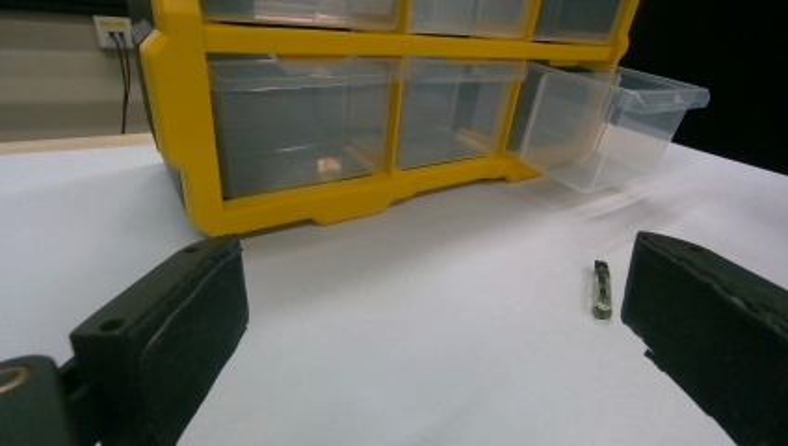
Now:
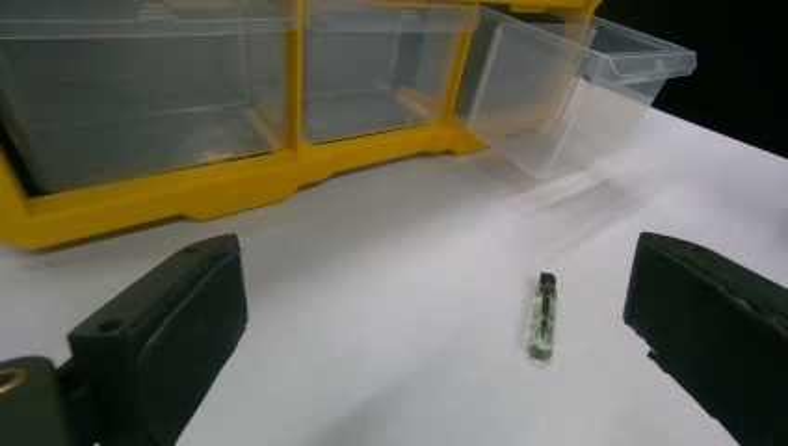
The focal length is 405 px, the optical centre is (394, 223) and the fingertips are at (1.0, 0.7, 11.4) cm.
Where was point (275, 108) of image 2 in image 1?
[372, 143]
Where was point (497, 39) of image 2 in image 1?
[542, 86]
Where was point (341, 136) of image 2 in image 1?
[420, 164]
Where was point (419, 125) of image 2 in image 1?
[478, 156]
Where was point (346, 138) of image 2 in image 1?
[424, 165]
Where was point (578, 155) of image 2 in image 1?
[615, 176]
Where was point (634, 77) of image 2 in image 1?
[658, 107]
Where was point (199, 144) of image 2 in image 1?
[319, 168]
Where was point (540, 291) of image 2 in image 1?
[595, 273]
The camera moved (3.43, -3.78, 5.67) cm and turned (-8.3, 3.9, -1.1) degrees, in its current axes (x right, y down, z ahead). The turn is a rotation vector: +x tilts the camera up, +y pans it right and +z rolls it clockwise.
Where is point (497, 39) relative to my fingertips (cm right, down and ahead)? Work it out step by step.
Match in image 1: (542, 86)
Lens distortion: small
Corrected for the turn = (542, 86) rotated by (8.3, -3.9, 1.1) degrees = (523, 24)
Parallax in x = 523 - 497 = 26 px
Pixels from centre = 523 - 394 = 129 px
Depth = (focal length * move right - pixels from centre * move ahead) / parallax = (405 * 3.43 - 129 * 5.67) / 26 = (1389.15 - 731.43) / 26 = 657.72 / 26 = 25.3 cm
Right of the camera = (x - centre x) * depth / focal length = (497 - 394) * 25.3 / 405 = 6.4 cm
Down from the camera = (y - centre y) * depth / focal length = (39 - 223) * 25.3 / 405 = -11.5 cm
From the fingertips = (right, down, depth) - fingertips = (6.4, -11.5, 25.3) - (1.0, 0.7, 11.4) = (5.4, -12.2, 13.9) cm
Would the fingertips close on that exact spot? no
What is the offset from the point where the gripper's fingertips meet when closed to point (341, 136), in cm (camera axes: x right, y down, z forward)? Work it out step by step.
Match in image 1: (420, 164)
Lens distortion: small
Corrected for the turn = (420, 164) rotated by (8.3, -3.9, 1.1) degrees = (394, 103)
Parallax in x = 394 - 341 = 53 px
Pixels from centre = 394 - 394 = 0 px
Depth = (focal length * move right - pixels from centre * move ahead) / parallax = (405 * 3.43 - 0 * 5.67) / 53 = (1389.15 - 0) / 53 = 1389.15 / 53 = 26.2 cm
Right of the camera = (x - centre x) * depth / focal length = (341 - 394) * 26.2 / 405 = -3.4 cm
Down from the camera = (y - centre y) * depth / focal length = (136 - 223) * 26.2 / 405 = -5.6 cm
From the fingertips = (right, down, depth) - fingertips = (-3.4, -5.6, 26.2) - (1.0, 0.7, 11.4) = (-4.4, -6.3, 14.8) cm
Would the fingertips close on that exact spot? no
